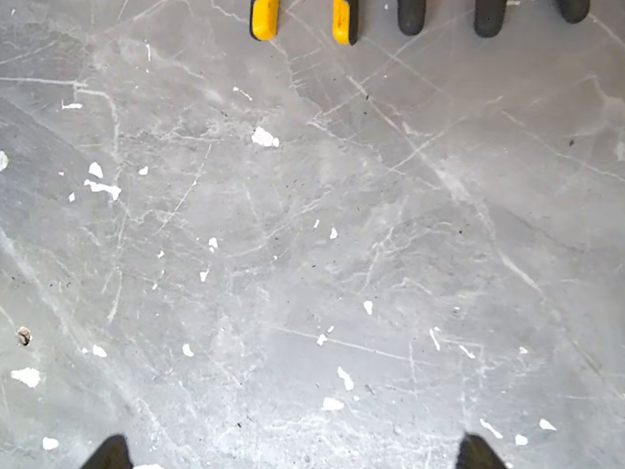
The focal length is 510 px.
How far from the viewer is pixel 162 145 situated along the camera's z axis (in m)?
0.273

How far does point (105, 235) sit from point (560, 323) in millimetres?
233

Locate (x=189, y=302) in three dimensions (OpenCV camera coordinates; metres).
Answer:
(-0.066, 0.033, 0.275)

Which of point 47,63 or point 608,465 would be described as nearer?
point 608,465

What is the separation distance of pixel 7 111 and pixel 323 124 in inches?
7.67

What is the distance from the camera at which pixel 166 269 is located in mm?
276

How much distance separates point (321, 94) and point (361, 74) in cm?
2.2

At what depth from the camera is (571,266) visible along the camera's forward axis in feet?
0.774

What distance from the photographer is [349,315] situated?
257mm

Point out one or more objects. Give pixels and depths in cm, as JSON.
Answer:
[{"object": "table", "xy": [327, 229], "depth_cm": 25.7}]

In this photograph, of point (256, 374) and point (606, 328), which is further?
point (256, 374)

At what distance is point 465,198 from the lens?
0.797 feet

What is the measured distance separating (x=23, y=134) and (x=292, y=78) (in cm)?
16.8

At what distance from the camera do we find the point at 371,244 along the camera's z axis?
0.253 meters

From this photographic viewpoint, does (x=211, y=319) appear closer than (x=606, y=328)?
No

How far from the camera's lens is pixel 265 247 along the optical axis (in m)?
0.264

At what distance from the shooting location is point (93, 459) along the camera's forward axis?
0.089 metres

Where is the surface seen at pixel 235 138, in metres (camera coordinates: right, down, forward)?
(-0.041, -0.048, 0.264)
